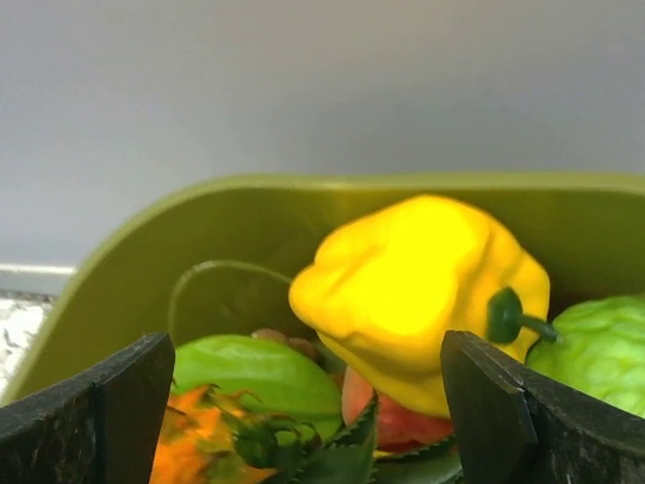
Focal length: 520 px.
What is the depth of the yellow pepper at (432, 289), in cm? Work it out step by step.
Real size ≈ 7.2 cm
Edge pixels: (354, 368), (499, 223)
Size in pixels = √((499 - 354)² + (368 - 223)²) = 205 px
Depth = focal length · real size / size in pixels = 520 · 7.2 / 205 = 18.3 cm
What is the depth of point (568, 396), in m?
0.094
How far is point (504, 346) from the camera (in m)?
0.173
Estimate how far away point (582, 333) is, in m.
0.166
